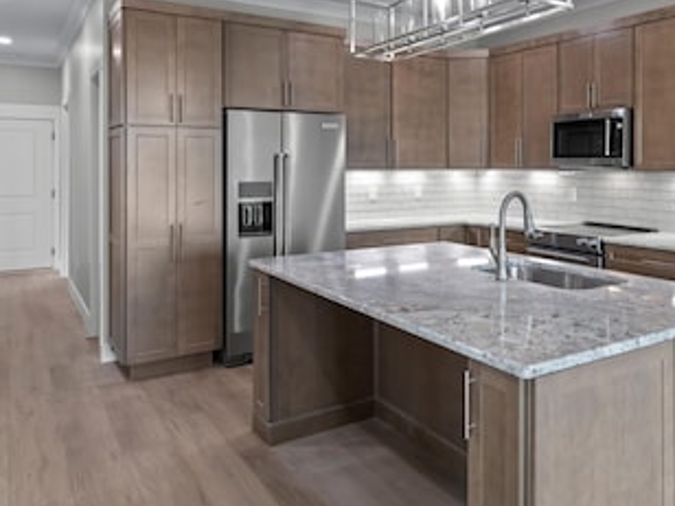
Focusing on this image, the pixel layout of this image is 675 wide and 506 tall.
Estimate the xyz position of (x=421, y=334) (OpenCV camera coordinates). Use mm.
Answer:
(262, 238, 2040)

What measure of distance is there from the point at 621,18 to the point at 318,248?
9.01 ft

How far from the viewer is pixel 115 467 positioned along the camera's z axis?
3435mm

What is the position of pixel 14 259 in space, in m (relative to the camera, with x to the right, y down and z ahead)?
(-3.89, 0.01, 9.38)

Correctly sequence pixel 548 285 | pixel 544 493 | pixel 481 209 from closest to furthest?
pixel 544 493 < pixel 548 285 < pixel 481 209

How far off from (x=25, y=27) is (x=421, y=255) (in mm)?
5433

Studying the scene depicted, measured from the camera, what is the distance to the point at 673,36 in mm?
3849

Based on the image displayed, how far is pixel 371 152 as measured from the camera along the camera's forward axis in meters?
5.48

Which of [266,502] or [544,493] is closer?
[544,493]

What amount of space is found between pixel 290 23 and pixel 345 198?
1.40 meters

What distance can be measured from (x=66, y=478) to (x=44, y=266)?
6764 millimetres

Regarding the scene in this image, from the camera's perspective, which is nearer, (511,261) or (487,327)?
(487,327)

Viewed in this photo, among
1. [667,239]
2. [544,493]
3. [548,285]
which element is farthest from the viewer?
[667,239]

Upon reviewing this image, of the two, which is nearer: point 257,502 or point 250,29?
point 257,502

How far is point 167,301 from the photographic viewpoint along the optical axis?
15.8 ft

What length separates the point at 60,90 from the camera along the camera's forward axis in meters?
9.17

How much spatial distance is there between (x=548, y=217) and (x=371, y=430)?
287 centimetres

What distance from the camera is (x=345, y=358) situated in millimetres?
3604

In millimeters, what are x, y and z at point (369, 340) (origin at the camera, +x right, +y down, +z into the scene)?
(189, 449, 3641)

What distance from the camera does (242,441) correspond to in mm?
3606

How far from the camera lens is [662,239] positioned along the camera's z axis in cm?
399

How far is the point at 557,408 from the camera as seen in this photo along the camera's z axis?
1741 millimetres

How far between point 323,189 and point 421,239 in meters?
0.97
